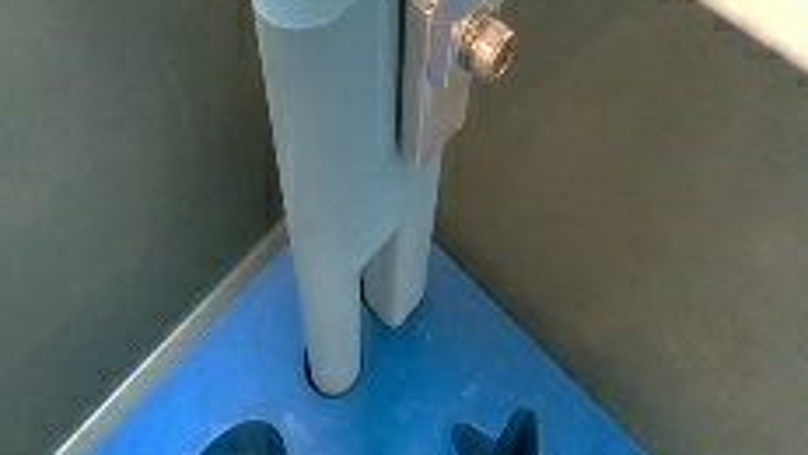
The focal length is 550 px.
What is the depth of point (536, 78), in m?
0.251
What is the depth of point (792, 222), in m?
0.202
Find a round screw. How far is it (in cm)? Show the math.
Location: (484, 43)
Opposite edges: (463, 32), (509, 63)
Size in the image = √((509 − 463)² + (63 − 32)²) = 55 px
Actual size ≈ 1.1 cm
Distance = focal length × actual size / size in the image = 550 × 1.1 / 55 = 11.0 cm
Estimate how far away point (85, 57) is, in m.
0.206
